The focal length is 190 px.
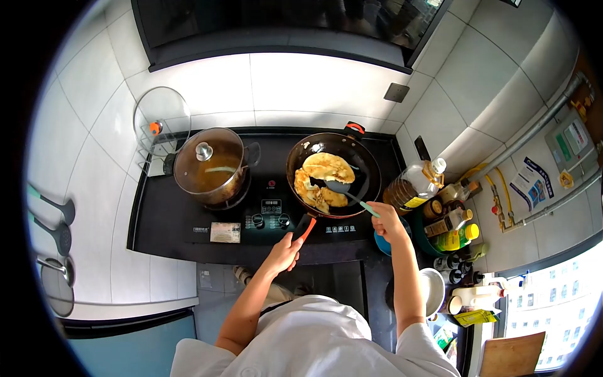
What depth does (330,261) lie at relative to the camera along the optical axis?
682 mm

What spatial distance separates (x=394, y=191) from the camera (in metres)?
0.717

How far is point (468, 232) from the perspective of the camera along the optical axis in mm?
529

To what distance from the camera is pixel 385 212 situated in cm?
44.2

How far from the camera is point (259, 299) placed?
1.172ft

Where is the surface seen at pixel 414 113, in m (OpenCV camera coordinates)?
(0.432, -0.370, 0.780)

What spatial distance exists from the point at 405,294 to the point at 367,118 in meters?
0.760

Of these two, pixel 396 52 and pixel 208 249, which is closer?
pixel 396 52

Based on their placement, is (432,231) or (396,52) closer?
(396,52)

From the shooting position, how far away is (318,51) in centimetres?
44.0

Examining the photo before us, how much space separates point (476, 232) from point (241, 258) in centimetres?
85.1

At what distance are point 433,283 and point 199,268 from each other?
1620mm

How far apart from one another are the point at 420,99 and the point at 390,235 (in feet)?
2.191

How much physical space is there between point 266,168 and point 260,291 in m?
0.599

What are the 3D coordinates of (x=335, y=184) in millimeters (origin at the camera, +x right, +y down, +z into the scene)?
(43, -26, 675)

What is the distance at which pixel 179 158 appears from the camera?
50.7 cm

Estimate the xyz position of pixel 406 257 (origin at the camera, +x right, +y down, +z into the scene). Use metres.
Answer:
(0.183, 0.144, 0.379)

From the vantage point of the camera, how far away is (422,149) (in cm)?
75.0

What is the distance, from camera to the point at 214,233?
2.057 feet

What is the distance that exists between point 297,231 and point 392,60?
600 millimetres

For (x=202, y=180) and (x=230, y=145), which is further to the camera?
(x=230, y=145)
